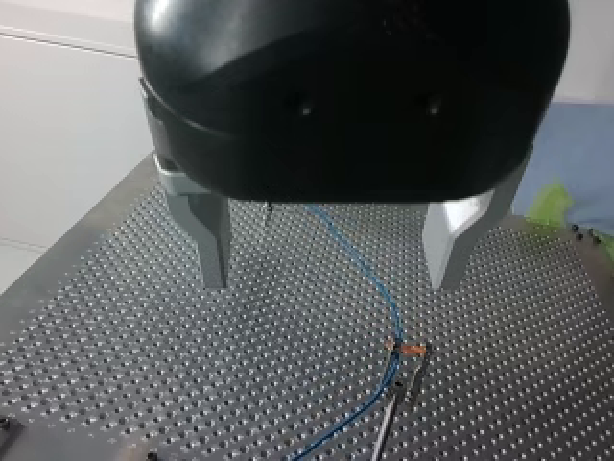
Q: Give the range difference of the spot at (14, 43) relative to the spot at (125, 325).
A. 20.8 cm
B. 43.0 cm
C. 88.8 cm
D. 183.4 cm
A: C
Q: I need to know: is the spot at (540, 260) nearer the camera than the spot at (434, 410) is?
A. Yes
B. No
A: B
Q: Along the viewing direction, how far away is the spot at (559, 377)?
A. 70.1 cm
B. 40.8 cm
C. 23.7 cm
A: A
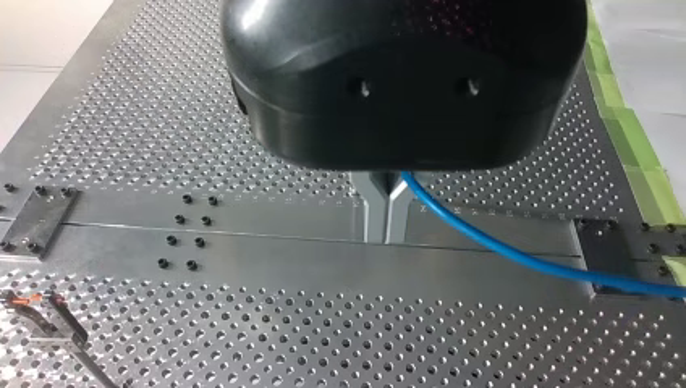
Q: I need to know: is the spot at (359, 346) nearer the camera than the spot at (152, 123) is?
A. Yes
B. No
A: A
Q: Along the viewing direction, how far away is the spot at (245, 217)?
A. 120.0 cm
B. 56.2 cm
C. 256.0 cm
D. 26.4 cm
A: B
